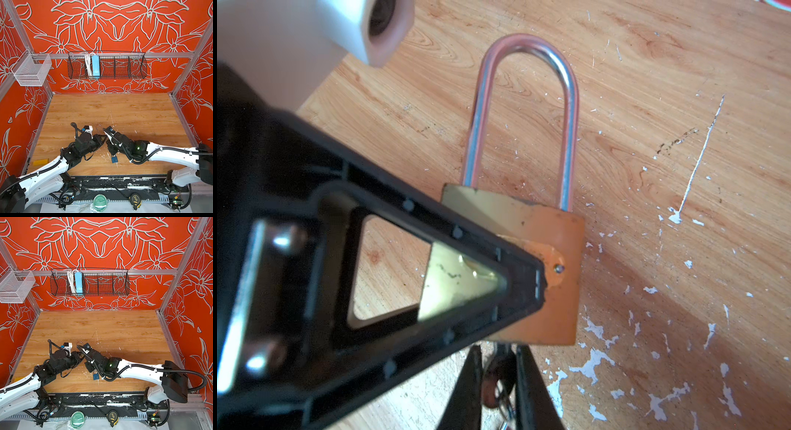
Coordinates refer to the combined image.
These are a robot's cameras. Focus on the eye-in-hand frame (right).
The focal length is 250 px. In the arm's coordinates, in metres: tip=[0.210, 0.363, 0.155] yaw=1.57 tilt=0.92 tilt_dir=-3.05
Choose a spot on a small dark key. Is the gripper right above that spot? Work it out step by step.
Small dark key: at (492, 386)
Spot straight below the gripper: (496, 356)
Error right in the picture ~ 0.000 m
Error up in the picture ~ -0.008 m
Picture right, in the arm's axes = (cos(yaw), sin(yaw)) = (cos(1.57), sin(1.57)) = (0.001, 1.000)
Picture up, in the arm's axes = (-sin(yaw), cos(yaw)) = (-1.000, 0.001)
Move = error right * picture right + error up * picture up = 0.000 * (0.001, 1.000) + (-0.008) * (-1.000, 0.001) = (0.008, 0.000) m
New position = tip + move = (0.210, 0.363) + (0.008, 0.000) = (0.218, 0.363) m
Length of the move = sqrt(0.008**2 + 0.000**2) = 0.008 m
Lined up (within 0.02 m)? 0.008 < 0.02, so yes
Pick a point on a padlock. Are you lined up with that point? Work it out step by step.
Padlock: at (552, 269)
Spot straight below the gripper: (496, 356)
Error right in the picture ~ 0.022 m
Error up in the picture ~ 0.027 m
Picture right, in the arm's axes = (cos(yaw), sin(yaw)) = (cos(1.57), sin(1.57)) = (0.001, 1.000)
Picture up, in the arm's axes = (-sin(yaw), cos(yaw)) = (-1.000, 0.001)
Move = error right * picture right + error up * picture up = 0.022 * (0.001, 1.000) + 0.027 * (-1.000, 0.001) = (-0.027, 0.022) m
New position = tip + move = (0.210, 0.363) + (-0.027, 0.022) = (0.183, 0.385) m
Length of the move = sqrt((-0.027)**2 + 0.022**2) = 0.035 m
Lined up (within 0.02 m)? 0.035 >= 0.02, so no
